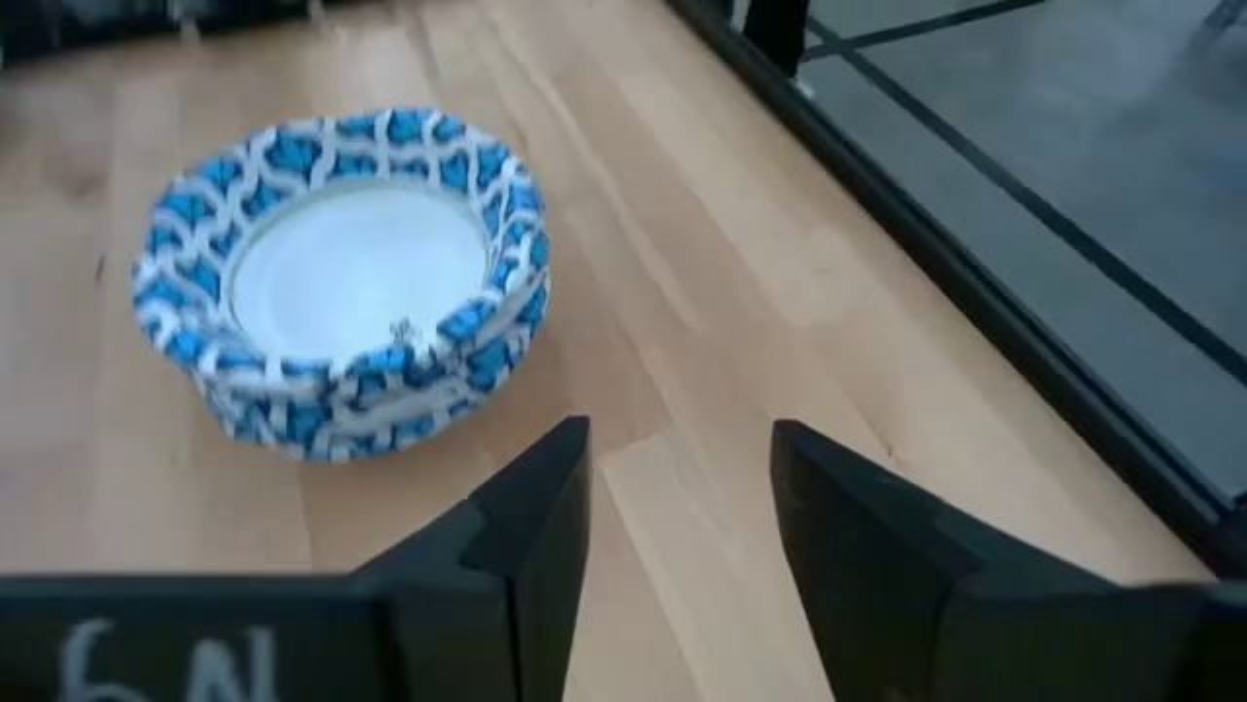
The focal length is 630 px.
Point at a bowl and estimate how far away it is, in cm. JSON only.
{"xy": [343, 262], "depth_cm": 34.1}
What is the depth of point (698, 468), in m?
0.30
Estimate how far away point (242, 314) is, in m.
0.30
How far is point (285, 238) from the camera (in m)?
0.33
